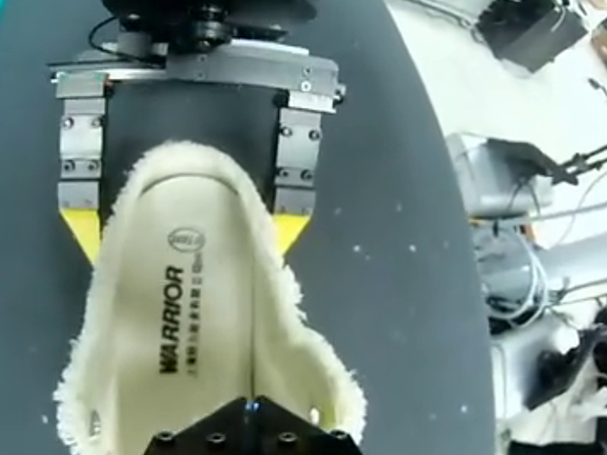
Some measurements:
1. between the surface at <498, 26> and the insole at <180, 315> which is further from camera
Return JSON.
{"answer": "surface at <498, 26>"}
2. distance camera the surface at <448, 445>
(in inches) Return JSON.
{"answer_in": 8.5}
3. Which one's nearer, the surface at <486, 90> or the surface at <98, 157>? Return JSON.
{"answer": "surface at <98, 157>"}
